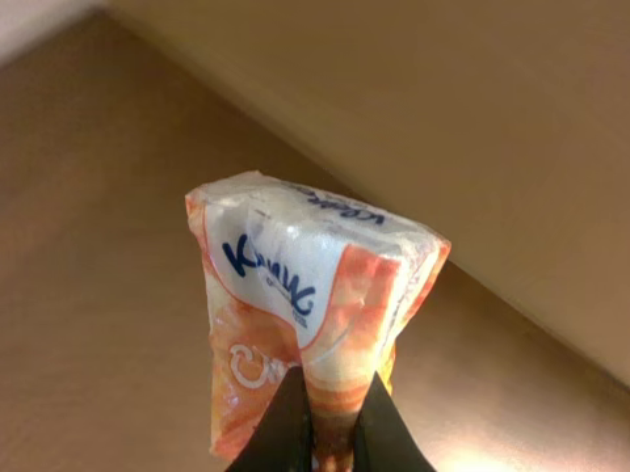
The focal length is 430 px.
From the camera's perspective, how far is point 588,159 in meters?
0.263

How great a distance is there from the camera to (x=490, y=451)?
1.120 ft

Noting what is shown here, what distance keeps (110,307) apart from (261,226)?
0.272m

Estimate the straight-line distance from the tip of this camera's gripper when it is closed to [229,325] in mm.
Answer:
30

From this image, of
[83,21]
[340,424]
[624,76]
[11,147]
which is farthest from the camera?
[83,21]

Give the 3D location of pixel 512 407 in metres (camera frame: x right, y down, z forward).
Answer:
(0.171, 0.148, 0.361)

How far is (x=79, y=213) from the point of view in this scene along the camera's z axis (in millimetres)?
340

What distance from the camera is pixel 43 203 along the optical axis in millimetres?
337

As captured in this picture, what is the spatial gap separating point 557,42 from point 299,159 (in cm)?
23.6

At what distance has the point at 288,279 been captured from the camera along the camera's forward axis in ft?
0.276

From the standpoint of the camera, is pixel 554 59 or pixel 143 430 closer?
pixel 554 59

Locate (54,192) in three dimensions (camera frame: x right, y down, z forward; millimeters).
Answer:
(-206, -35, 342)

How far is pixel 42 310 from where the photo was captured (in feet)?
1.006

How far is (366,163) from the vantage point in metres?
0.382

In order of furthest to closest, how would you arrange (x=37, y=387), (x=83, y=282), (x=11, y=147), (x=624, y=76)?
(x=11, y=147) → (x=83, y=282) → (x=37, y=387) → (x=624, y=76)

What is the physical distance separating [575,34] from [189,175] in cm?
29.8

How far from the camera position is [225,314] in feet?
0.347

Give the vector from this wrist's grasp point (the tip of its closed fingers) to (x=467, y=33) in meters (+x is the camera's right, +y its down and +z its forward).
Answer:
(0.089, -0.157, 0.158)

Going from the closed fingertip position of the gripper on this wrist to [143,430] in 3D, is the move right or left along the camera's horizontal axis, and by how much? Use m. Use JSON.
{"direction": "left", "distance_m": 0.119}

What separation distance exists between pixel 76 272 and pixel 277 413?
0.304 metres

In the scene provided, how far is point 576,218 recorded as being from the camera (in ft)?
0.979

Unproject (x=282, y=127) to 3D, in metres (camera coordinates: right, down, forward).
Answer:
(-0.030, -0.103, 0.408)

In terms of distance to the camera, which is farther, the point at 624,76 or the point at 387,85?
the point at 387,85

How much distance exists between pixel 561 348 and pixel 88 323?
1.340 ft

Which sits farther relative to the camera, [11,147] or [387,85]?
[11,147]

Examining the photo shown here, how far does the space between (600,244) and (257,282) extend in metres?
0.302

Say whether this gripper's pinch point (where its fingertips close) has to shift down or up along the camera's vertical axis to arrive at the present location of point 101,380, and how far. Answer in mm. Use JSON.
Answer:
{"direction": "down", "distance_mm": 66}
